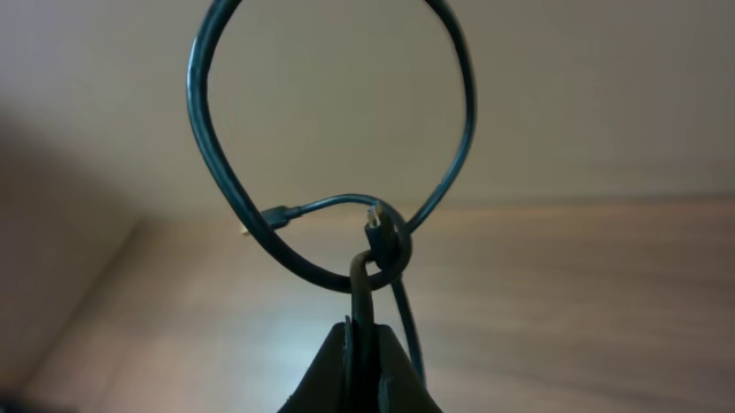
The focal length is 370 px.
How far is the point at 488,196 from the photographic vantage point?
21.03 inches

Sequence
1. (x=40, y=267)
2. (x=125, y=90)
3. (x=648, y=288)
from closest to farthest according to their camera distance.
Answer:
(x=648, y=288) → (x=125, y=90) → (x=40, y=267)

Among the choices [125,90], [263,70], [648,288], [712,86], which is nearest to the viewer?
[712,86]

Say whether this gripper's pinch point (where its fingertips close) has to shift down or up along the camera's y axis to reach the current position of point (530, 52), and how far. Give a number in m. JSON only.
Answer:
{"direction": "up", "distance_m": 0.177}

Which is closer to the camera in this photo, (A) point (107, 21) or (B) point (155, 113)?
(A) point (107, 21)

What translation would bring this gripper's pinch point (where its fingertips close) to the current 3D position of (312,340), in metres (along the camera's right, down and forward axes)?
(-0.071, 0.153, 0.424)

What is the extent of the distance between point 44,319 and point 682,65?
1.091 m

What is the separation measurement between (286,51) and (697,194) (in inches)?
19.57

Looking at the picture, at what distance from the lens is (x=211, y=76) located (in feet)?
1.613

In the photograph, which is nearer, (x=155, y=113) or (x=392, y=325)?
(x=392, y=325)

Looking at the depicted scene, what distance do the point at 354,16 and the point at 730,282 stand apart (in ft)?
1.482

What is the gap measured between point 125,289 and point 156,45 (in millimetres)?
544

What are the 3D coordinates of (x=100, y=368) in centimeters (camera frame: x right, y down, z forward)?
(-47.3, 29.4, 66.2)

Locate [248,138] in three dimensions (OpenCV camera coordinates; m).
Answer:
(-0.181, -0.106, 0.585)

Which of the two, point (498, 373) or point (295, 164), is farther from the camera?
point (295, 164)

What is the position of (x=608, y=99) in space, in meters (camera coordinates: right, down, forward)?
(0.238, -0.104, 0.360)

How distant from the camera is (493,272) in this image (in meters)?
0.468

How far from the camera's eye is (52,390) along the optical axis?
68.1cm

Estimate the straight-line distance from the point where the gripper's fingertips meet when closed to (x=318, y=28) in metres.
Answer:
0.368

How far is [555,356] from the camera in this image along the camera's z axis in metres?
0.386

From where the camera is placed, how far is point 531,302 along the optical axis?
1.402 feet

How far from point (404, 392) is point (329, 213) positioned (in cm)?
60.0

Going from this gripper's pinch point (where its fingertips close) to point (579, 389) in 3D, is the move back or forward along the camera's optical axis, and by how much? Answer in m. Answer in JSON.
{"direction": "forward", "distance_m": 0.266}

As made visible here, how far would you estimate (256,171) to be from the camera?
26.06 inches

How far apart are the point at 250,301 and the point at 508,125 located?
46.7cm

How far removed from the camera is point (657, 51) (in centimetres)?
31.1

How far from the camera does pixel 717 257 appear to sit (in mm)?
378
